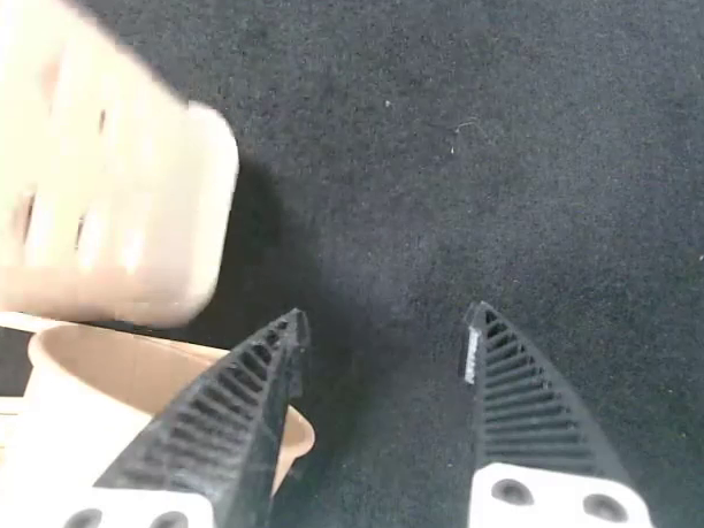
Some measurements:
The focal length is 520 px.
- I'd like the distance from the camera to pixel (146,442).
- 8.8 centimetres
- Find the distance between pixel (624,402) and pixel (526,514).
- 11.9 centimetres
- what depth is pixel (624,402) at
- 17.3 centimetres
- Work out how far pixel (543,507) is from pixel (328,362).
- 10.9 centimetres
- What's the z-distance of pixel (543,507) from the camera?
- 7.5 centimetres
